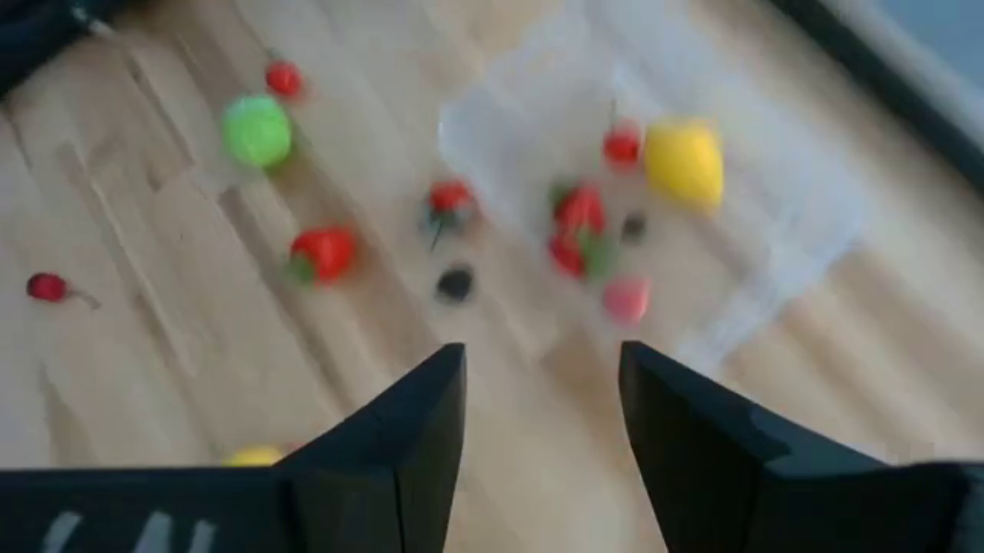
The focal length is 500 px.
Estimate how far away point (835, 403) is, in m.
0.30
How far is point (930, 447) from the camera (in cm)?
28.5
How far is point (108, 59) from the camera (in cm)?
43.5
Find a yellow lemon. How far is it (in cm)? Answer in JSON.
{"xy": [681, 148], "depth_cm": 30.0}
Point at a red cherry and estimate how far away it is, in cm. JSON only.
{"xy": [285, 79], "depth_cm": 38.1}
